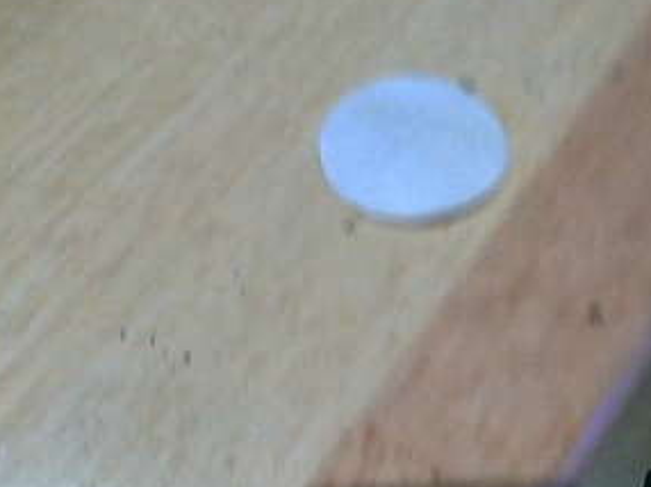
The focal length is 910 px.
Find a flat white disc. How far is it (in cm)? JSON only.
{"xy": [413, 149], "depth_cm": 12.3}
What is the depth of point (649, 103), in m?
0.12
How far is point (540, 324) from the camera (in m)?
0.11
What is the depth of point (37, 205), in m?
0.13
